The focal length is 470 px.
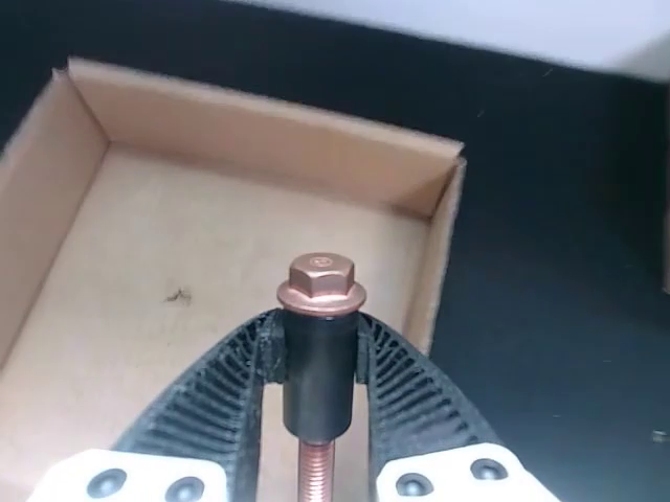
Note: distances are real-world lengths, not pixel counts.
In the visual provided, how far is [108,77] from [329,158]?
9.3 cm

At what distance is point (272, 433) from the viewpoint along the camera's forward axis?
0.179 metres

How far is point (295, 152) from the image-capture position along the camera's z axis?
0.665ft

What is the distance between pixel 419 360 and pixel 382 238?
0.106 meters

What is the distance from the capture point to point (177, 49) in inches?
9.82

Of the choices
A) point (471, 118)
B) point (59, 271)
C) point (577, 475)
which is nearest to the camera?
point (577, 475)

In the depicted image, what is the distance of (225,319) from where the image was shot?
19.4 centimetres

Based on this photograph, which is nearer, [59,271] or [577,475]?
[577,475]

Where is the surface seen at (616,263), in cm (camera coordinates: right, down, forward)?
(11.6, 0.5, 20.6)

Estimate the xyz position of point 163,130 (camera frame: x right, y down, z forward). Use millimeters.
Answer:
(-82, -54, 210)

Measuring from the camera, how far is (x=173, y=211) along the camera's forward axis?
0.213 metres

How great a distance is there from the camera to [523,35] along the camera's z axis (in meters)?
0.252

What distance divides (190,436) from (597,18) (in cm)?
26.0

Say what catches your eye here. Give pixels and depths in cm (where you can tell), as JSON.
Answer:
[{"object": "sleeve", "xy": [319, 379], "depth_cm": 11.8}, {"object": "bolt", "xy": [321, 284]}, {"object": "cardboard box", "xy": [251, 132], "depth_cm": 19.8}]

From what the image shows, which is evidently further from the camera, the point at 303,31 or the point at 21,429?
the point at 303,31

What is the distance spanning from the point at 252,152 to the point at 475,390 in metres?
0.137

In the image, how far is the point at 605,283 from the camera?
7.96 inches

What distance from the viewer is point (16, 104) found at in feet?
0.773
